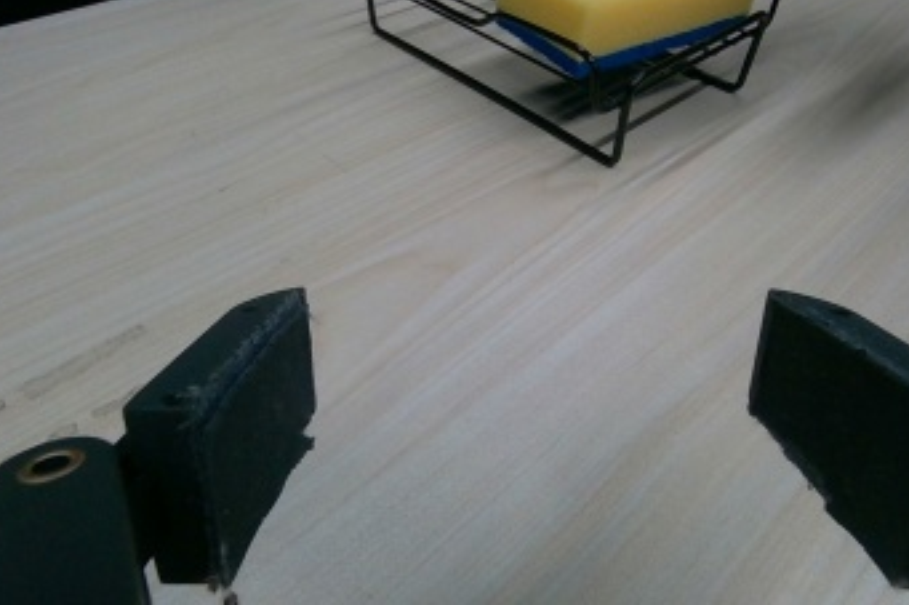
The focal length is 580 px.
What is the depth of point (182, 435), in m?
0.07
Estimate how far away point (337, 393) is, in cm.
19.0
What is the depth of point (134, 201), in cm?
25.3
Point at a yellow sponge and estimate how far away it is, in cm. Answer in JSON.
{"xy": [614, 6], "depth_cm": 24.5}
